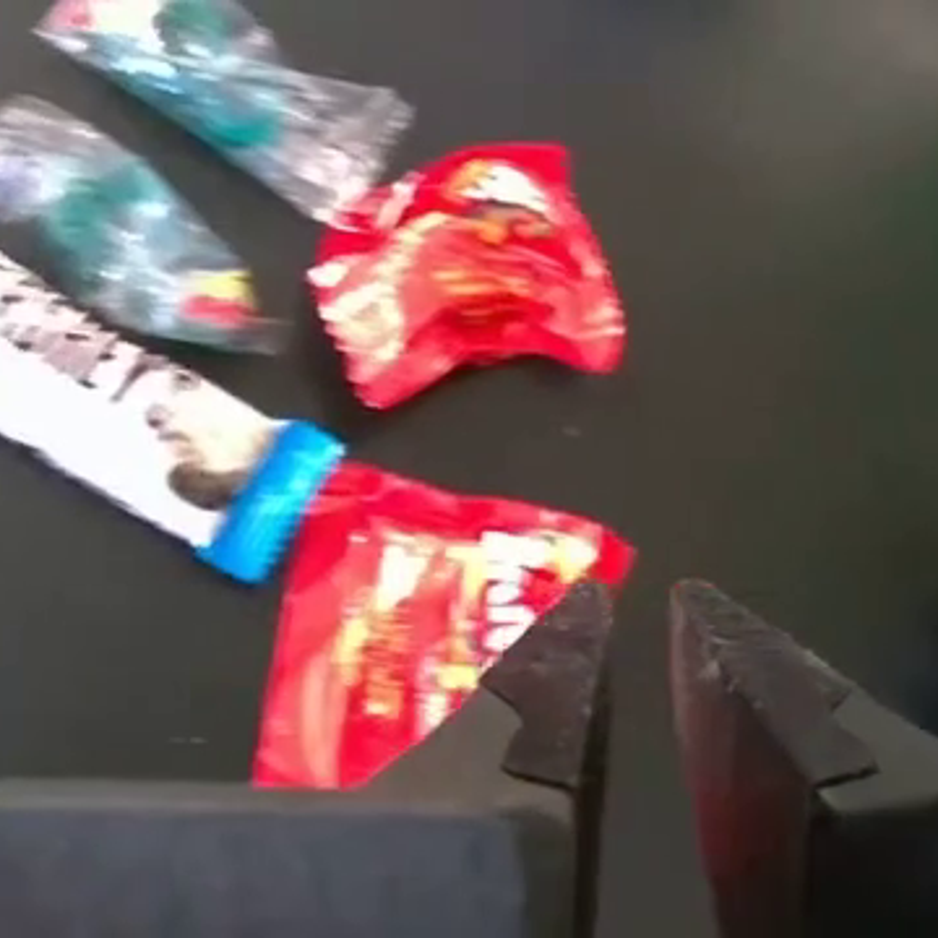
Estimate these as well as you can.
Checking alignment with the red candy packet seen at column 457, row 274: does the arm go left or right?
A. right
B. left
B.
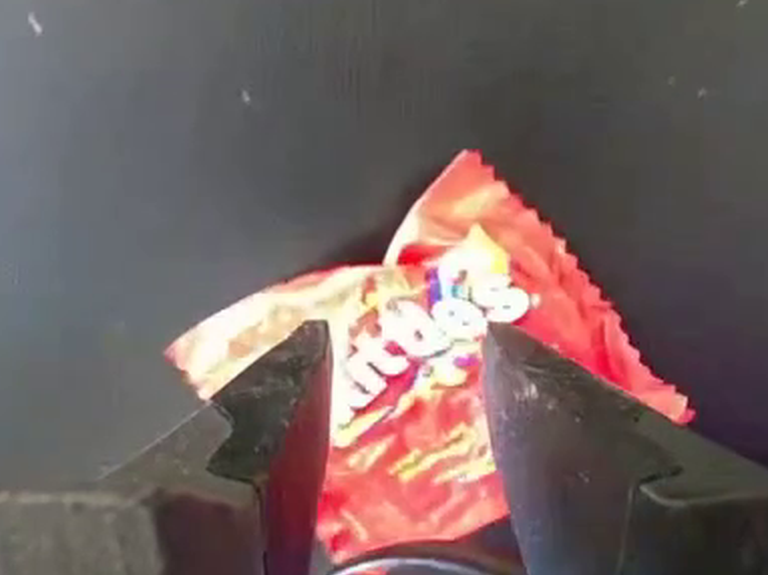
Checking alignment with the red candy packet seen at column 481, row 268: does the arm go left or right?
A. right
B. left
A.
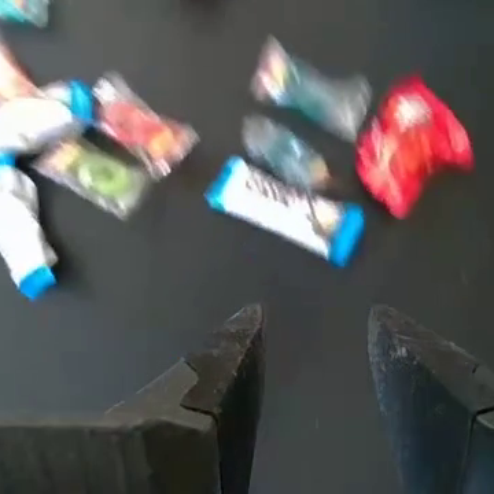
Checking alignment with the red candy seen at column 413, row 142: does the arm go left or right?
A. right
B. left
A.
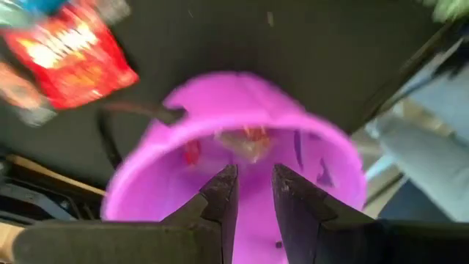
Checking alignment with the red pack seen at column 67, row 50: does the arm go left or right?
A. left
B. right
A.
